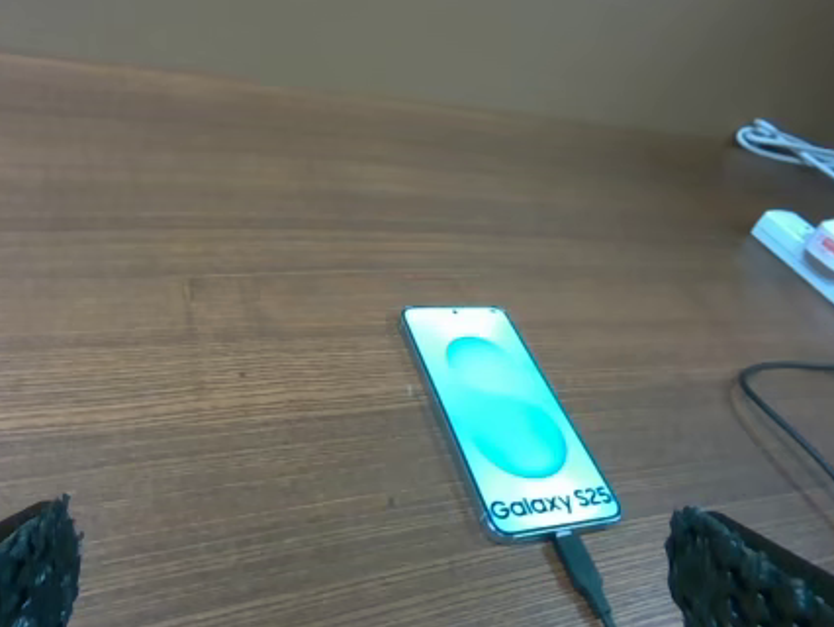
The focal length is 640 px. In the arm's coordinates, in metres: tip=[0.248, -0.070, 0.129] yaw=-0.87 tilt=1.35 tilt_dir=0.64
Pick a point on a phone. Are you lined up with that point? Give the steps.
Phone: at (531, 469)
Where the gripper would land if lowered straight down: below the picture
Offset right in the picture ≈ 0.106 m
Offset up in the picture ≈ 0.135 m
Picture right, in the arm's axes = (cos(yaw), sin(yaw)) = (cos(-0.87), sin(-0.87)) = (0.645, -0.764)
Picture up, in the arm's axes = (-sin(yaw), cos(yaw)) = (0.764, 0.645)
Move = offset right × picture right + offset up × picture up = 0.106 × (0.645, -0.764) + 0.135 × (0.764, 0.645) = (0.172, 0.006) m
Target = tip + move = (0.248, -0.070) + (0.172, 0.006) = (0.420, -0.064) m
Length of the move = √(0.172² + 0.006²) = 0.172 m
Lined up (within 0.02 m)? 0.172 ≥ 0.02, so no
